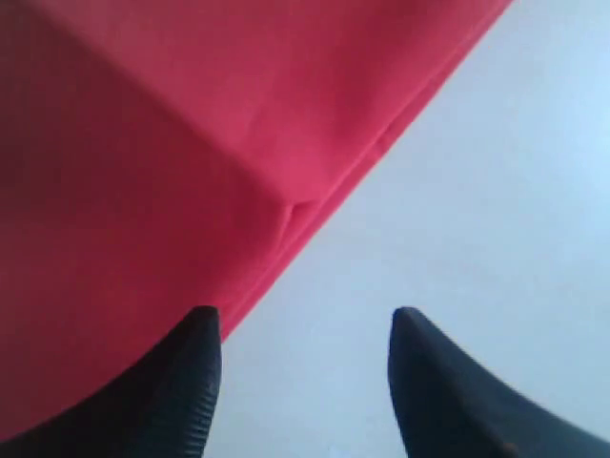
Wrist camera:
The side of the gripper that the red cloth located at column 143, row 192 is on is the left.
The distance between the camera and the red cloth located at column 143, row 192 comes out to 147 millimeters.
In the camera picture, the jaws need to travel toward the red cloth located at column 143, row 192 by going up.
